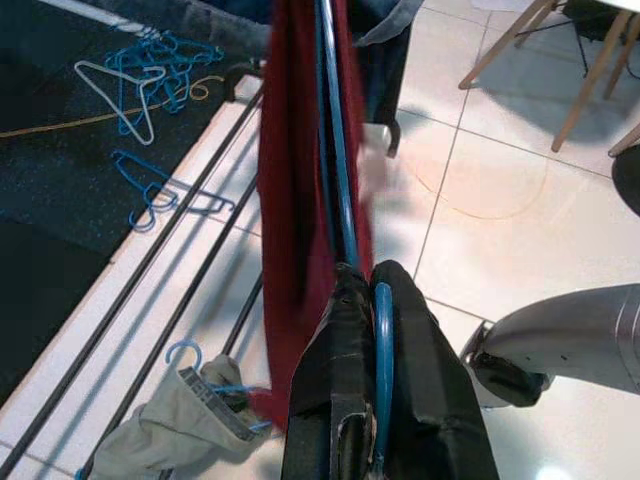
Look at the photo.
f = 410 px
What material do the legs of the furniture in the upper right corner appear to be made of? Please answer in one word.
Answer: Wood
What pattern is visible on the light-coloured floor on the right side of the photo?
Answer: A grid of tile joints
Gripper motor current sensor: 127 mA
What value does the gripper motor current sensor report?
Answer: 127 mA
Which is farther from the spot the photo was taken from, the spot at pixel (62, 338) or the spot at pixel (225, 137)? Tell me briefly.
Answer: Looks like the spot at pixel (225, 137).
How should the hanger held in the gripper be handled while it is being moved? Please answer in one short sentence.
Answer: Grip it firmly and move it slowly so that the fabric does not slip off or snag on the rack.
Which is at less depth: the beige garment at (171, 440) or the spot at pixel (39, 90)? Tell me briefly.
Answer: The nearer one is the beige garment at (171, 440).
